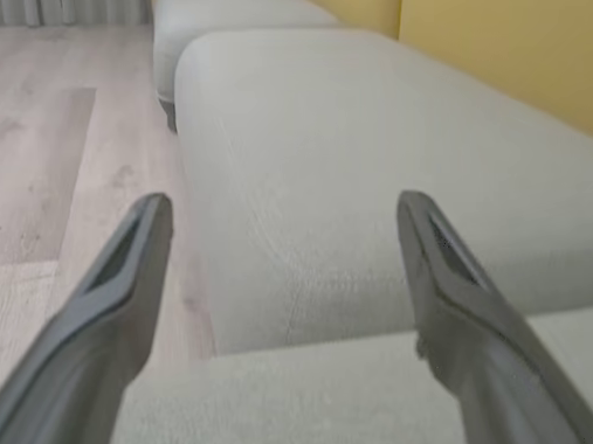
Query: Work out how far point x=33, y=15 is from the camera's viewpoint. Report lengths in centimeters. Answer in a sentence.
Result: Along the camera's viewing axis, point x=33, y=15 is 317.2 cm out.
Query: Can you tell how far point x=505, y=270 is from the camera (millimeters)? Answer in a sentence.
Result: Point x=505, y=270 is at a depth of 545 mm.
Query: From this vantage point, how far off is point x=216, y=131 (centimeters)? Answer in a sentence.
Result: Point x=216, y=131 has a depth from the camera of 86.9 cm.
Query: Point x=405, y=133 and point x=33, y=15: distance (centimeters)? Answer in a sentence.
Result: The 3D distance between point x=405, y=133 and point x=33, y=15 comes to 313.1 cm.
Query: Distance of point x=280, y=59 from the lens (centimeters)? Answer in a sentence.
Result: The depth of point x=280, y=59 is 111.4 cm.
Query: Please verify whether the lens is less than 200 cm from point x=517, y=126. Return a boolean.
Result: True
